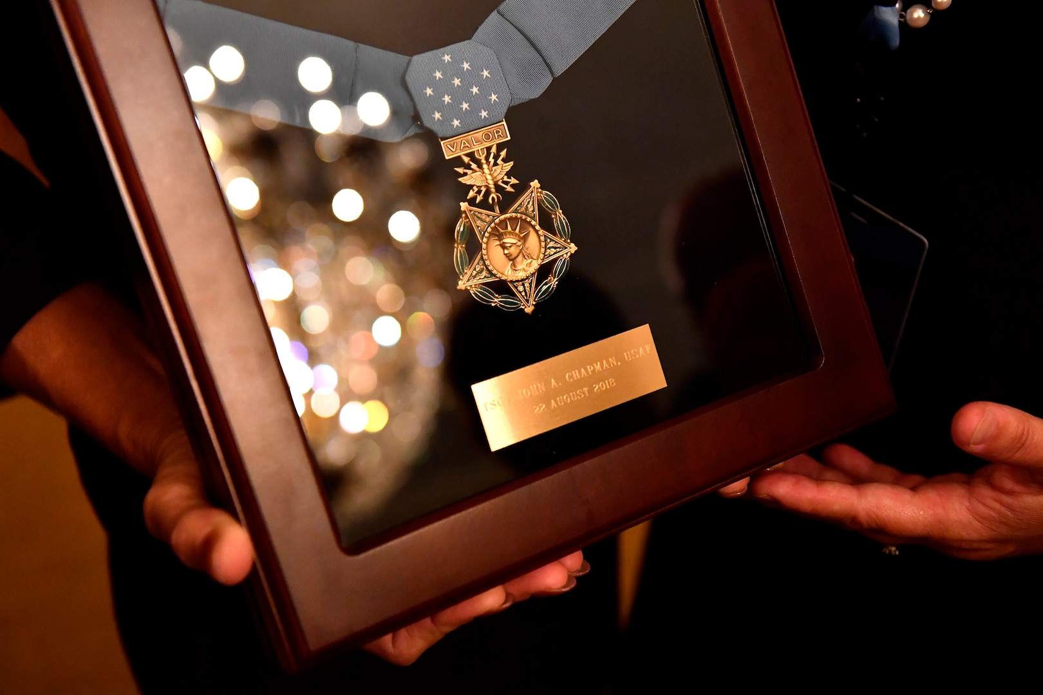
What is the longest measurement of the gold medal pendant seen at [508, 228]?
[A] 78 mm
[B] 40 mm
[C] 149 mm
A
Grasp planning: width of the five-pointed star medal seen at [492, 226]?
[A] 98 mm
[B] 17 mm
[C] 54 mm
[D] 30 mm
C
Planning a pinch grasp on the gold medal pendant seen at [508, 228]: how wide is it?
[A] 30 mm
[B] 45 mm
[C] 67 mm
B
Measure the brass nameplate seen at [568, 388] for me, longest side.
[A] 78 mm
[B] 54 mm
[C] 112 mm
A
